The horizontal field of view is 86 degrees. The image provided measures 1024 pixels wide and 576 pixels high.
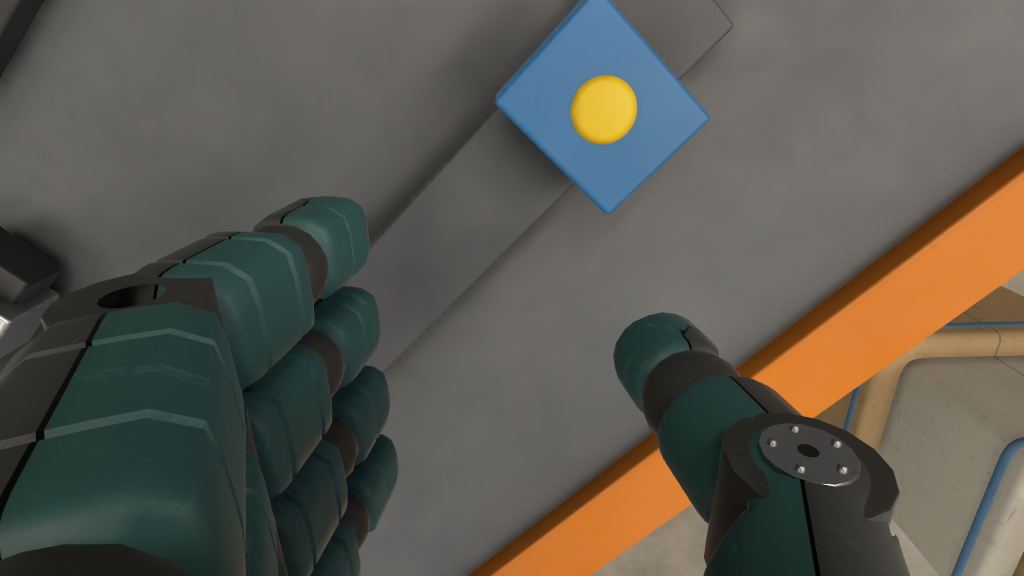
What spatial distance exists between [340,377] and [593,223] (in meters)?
0.178

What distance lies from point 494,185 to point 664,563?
167.3 cm

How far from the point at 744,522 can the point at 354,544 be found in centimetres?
11.0

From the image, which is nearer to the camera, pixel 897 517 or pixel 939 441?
pixel 939 441

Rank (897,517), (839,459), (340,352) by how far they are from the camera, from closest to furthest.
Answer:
(839,459), (340,352), (897,517)

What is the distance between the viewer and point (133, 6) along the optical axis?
0.248 meters

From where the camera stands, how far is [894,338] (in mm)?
303

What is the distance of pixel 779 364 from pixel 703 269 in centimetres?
7.0

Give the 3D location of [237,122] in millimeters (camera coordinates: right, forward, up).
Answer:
(-133, 268, 80)

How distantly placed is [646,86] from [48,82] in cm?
27.5

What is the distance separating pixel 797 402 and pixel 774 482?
24.6cm

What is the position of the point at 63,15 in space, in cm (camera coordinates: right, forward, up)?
(-20.2, 24.9, 12.3)

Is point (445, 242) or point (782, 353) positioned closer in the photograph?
point (445, 242)

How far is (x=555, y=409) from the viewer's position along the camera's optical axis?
0.337 meters

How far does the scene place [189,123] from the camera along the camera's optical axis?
26.8 cm

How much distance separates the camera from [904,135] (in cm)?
27.4

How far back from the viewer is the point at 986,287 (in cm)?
29.1

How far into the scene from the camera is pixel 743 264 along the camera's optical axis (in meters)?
0.300

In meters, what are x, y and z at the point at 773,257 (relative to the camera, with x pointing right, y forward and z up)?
(0.142, 0.299, 0.017)

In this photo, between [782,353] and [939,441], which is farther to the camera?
[939,441]

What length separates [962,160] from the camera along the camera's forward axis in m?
0.279

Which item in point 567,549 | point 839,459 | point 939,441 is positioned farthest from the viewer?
point 939,441

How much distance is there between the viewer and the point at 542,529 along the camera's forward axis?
0.364 m
